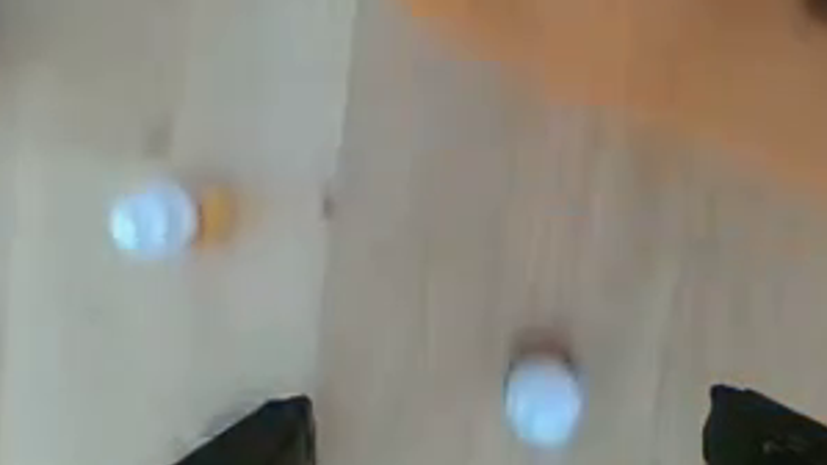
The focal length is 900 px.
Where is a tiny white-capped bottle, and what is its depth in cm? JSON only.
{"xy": [543, 402], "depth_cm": 21.5}
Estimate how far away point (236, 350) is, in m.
0.256
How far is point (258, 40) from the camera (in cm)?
24.3
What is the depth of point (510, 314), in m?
0.244
